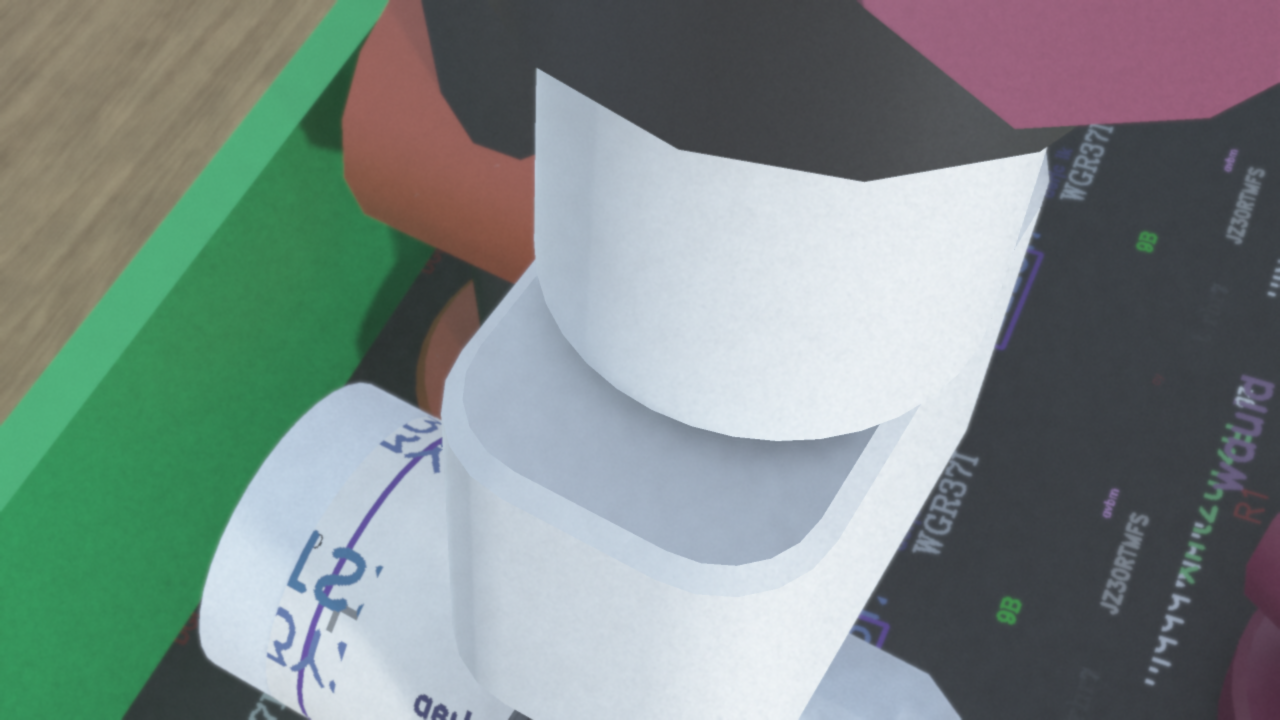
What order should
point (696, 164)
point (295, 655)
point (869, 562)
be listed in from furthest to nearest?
point (295, 655), point (869, 562), point (696, 164)

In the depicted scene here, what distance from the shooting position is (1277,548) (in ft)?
2.02

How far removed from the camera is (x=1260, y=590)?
0.63 metres

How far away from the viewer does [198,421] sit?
708 mm

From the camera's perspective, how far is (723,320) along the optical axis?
20.9cm

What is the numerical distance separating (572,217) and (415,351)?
0.62 m

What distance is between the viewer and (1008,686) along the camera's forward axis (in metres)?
0.71

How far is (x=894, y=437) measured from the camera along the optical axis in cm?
23.3

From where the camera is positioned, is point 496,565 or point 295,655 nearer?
point 496,565

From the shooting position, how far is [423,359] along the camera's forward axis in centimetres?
77.9

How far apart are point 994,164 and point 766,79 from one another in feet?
0.13

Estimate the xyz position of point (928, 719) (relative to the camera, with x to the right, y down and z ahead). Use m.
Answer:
(0.049, 0.061, 0.332)

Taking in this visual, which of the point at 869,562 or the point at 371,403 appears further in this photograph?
the point at 371,403

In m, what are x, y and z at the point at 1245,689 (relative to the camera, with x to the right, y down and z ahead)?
(0.208, 0.113, 0.671)

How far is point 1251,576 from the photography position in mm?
632

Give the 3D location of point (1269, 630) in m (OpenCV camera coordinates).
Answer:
(0.221, 0.095, 0.685)

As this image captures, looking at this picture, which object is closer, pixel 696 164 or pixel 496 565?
pixel 696 164

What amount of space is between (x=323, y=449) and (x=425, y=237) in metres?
0.33

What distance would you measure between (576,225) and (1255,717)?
0.52m

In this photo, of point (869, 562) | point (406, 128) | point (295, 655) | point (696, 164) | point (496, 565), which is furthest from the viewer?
point (406, 128)

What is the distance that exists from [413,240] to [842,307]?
0.64 metres

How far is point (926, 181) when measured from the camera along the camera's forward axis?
7.56 inches

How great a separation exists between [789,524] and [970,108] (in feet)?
0.22
